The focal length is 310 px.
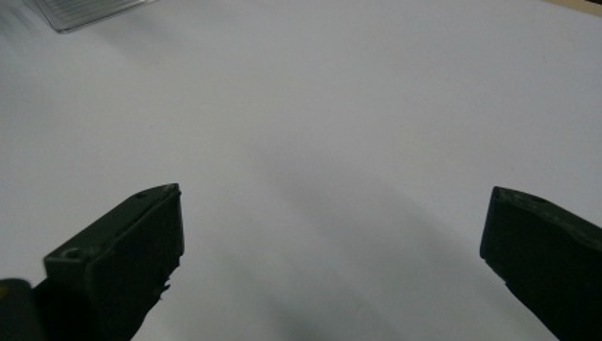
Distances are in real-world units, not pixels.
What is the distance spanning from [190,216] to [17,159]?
122mm

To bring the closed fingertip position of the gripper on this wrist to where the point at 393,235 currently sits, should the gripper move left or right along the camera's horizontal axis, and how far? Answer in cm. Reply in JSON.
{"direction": "right", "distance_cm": 3.8}

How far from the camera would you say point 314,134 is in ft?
0.65

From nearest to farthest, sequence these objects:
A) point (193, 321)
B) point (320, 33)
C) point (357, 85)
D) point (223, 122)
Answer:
point (193, 321) < point (223, 122) < point (357, 85) < point (320, 33)

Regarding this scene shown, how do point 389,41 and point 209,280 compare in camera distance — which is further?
point 389,41

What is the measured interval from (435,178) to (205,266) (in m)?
0.13

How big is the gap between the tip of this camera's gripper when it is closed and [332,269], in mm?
51

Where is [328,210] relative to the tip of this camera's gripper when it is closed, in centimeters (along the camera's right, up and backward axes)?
(0.6, -1.5, -5.1)

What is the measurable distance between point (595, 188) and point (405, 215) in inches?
4.33

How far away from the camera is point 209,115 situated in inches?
8.24

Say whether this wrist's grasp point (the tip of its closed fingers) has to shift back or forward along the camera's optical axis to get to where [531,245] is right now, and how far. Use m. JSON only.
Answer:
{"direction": "back", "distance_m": 0.038}

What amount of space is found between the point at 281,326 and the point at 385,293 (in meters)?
0.05

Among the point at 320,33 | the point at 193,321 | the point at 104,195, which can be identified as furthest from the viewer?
the point at 320,33

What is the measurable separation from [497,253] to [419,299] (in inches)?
2.37

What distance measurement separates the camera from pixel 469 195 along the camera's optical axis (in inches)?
6.61

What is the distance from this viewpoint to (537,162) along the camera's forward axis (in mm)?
182

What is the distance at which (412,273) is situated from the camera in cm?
14.2

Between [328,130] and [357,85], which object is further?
[357,85]

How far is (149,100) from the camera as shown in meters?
0.22

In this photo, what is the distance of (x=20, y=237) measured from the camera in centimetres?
15.6

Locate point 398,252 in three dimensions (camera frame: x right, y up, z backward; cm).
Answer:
(4.7, -3.9, -14.9)

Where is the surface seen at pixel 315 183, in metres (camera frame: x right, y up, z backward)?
(0.008, -0.008, -0.174)

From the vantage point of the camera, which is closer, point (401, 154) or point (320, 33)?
point (401, 154)

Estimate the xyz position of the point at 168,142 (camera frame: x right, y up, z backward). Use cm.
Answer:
(-8.4, 1.7, -19.5)

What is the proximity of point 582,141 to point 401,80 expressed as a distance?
120 millimetres

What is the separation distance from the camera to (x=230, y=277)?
5.59 inches

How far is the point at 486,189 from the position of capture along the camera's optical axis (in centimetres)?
17.0
